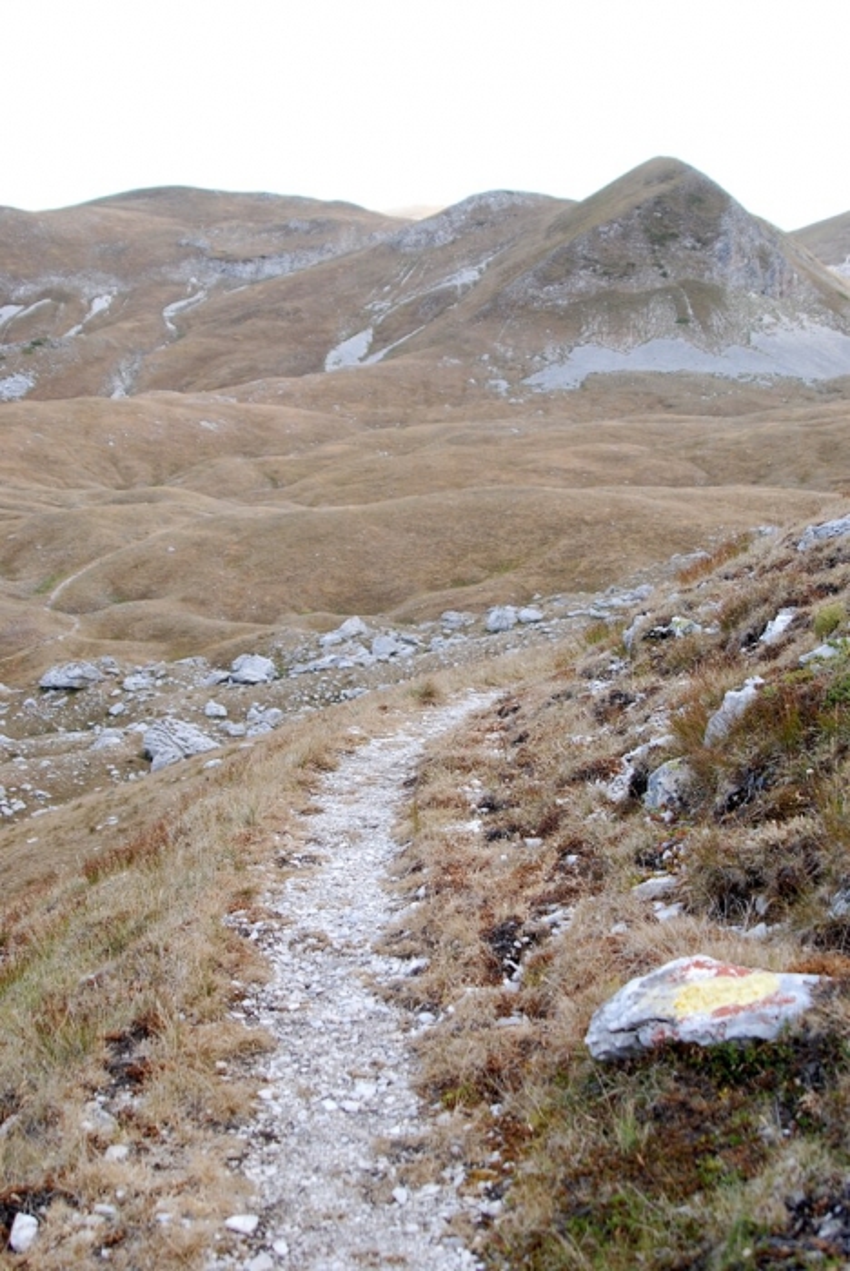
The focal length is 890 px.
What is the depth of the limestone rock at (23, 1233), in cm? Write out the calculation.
Edge pixels: (27, 1214), (17, 1253)
True size ≈ 26.5 cm
Size in pixels = √((27 - 17)² + (1253 - 1214)²) = 40 px
Depth = focal length × true size / size in pixels = 890 × 26.5 / 40 = 589.6 cm
